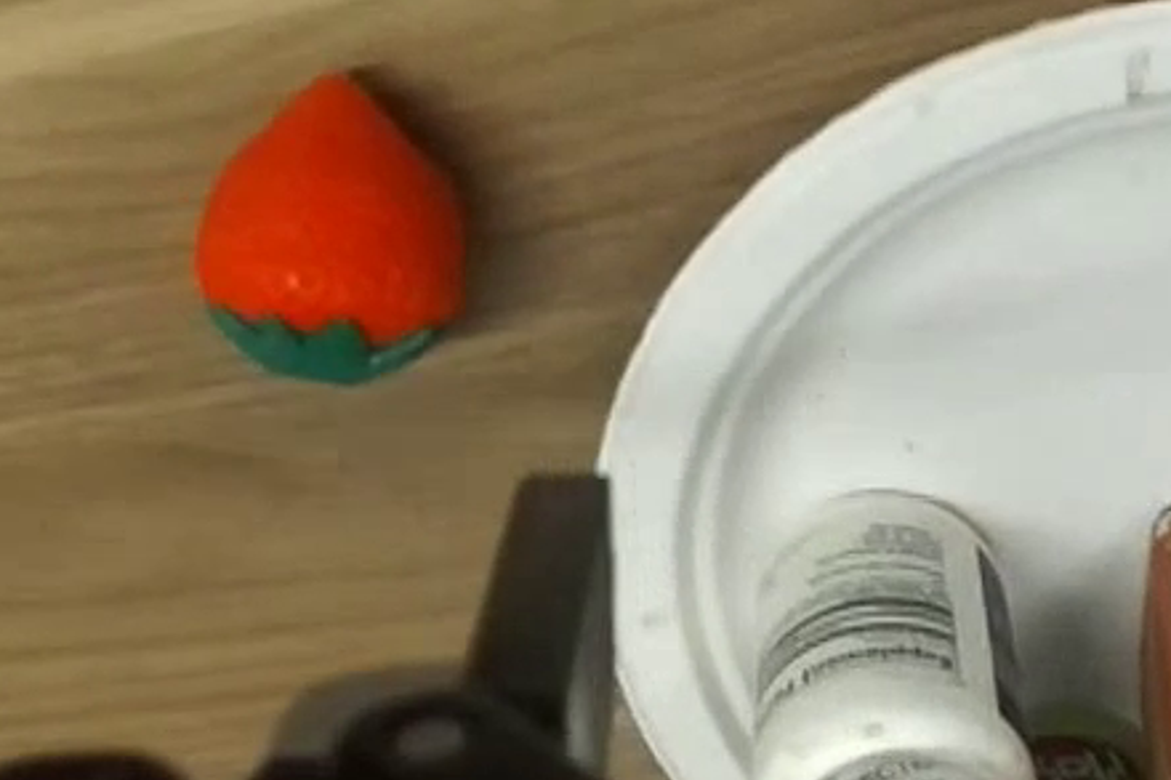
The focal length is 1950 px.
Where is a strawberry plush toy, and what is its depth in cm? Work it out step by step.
Pixel: (331, 230)
Edge pixels: (236, 151), (424, 347)
Span in pixels = sqrt((424 - 236)^2 + (347 - 151)^2) = 272 px
True span: about 4.4 cm
Depth = focal length * true span / span in pixels = 1950 * 4.4 / 272 = 31.5 cm
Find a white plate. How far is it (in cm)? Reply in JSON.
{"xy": [1052, 310], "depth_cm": 33.6}
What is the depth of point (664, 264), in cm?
34.4
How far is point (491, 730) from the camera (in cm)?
11.6
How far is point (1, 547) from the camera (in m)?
0.389
